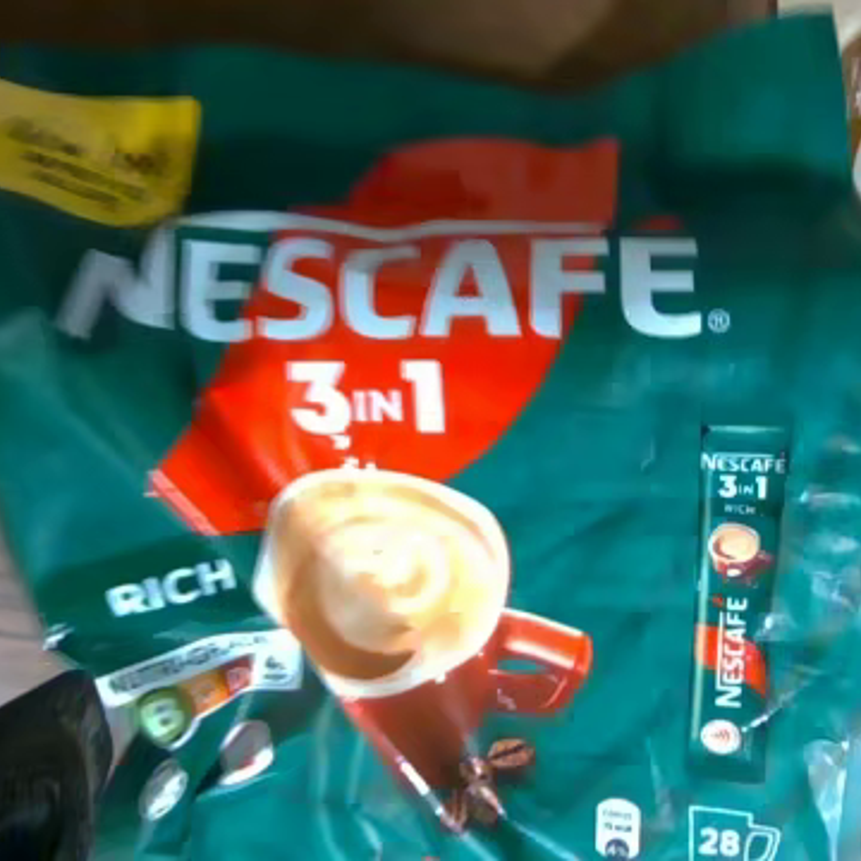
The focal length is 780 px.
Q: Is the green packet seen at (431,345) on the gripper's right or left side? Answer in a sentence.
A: From the hand's current position, the green packet seen at (431,345) is to the left.
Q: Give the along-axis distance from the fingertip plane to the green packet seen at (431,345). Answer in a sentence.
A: Measured along the approach axis, the fingertips are short of the green packet seen at (431,345) by 7 centimeters.
